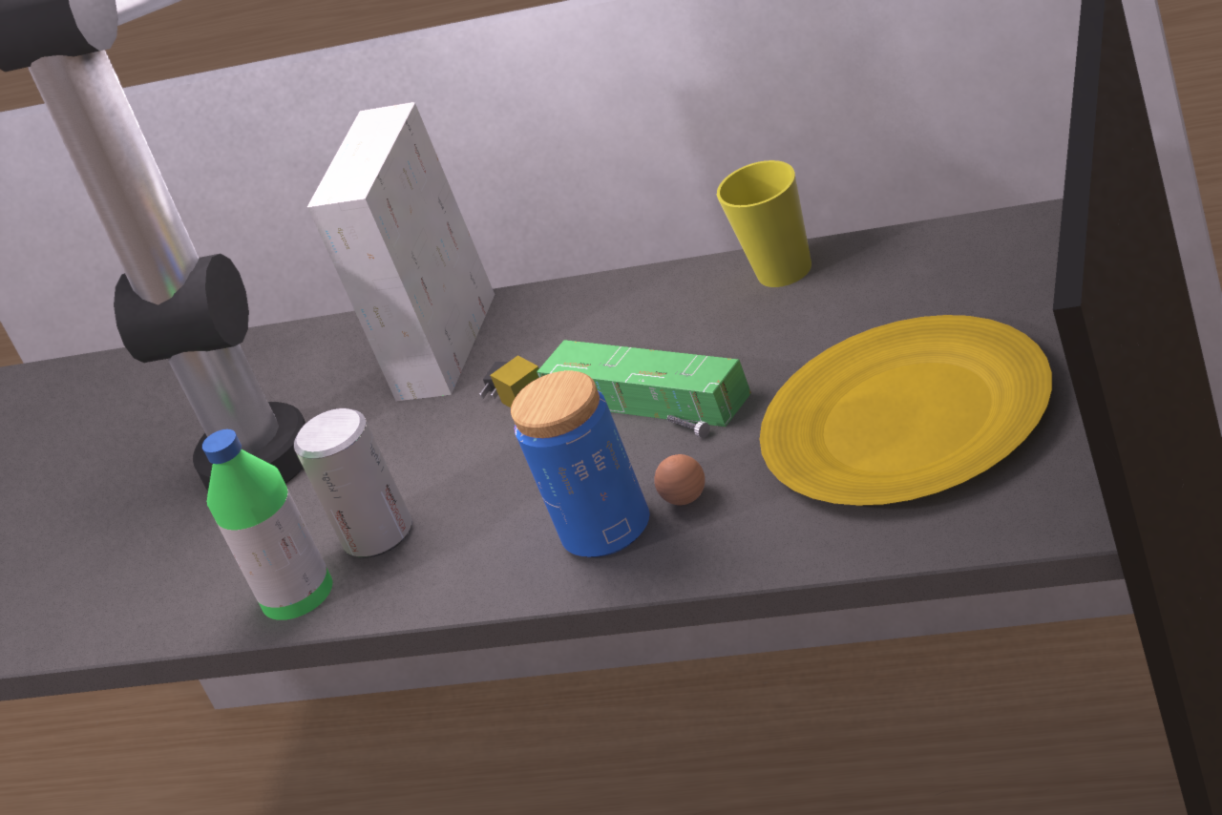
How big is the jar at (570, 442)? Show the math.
Actual span ≈ 15.9 cm
Edge pixels: (544, 376), (614, 552)
Apparent span = sqrt((614 - 544)^2 + (552 - 376)^2) = 189 px
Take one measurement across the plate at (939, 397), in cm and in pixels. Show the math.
Actual span ≈ 24.9 cm
Edge pixels: (764, 457), (1047, 362)
Apparent span = sqrt((1047 - 764)^2 + (457 - 362)^2) = 299 px
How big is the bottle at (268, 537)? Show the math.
Actual span ≈ 18.2 cm
Edge pixels: (214, 432), (307, 612)
Apparent span = sqrt((307 - 214)^2 + (612 - 432)^2) = 203 px
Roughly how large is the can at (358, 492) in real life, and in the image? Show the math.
Actual span ≈ 13.5 cm
Edge pixels: (320, 414), (387, 552)
Apparent span = sqrt((387 - 320)^2 + (552 - 414)^2) = 153 px
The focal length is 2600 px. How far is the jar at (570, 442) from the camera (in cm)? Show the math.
Depth = focal length * actual span / apparent span = 2600 * 15.9 / 189 = 218.7 cm
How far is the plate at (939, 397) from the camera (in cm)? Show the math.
Depth = focal length * actual span / apparent span = 2600 * 24.9 / 299 = 216.5 cm
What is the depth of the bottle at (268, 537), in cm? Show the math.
Depth = focal length * actual span / apparent span = 2600 * 18.2 / 203 = 233.1 cm
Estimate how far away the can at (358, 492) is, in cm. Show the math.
Depth = focal length * actual span / apparent span = 2600 * 13.5 / 153 = 229.4 cm
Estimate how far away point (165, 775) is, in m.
3.300
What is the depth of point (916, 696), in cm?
298.4
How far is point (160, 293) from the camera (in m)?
2.303
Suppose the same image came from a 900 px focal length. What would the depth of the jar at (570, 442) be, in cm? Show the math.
Depth = focal length * actual span / apparent span = 900 * 15.9 / 189 = 75.7 cm
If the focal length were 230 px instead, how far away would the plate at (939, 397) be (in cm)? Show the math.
Depth = focal length * actual span / apparent span = 230 * 24.9 / 299 = 19.2 cm
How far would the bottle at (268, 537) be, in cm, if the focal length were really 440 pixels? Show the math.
Depth = focal length * actual span / apparent span = 440 * 18.2 / 203 = 39.4 cm
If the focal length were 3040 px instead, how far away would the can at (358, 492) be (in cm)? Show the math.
Depth = focal length * actual span / apparent span = 3040 * 13.5 / 153 = 268.2 cm
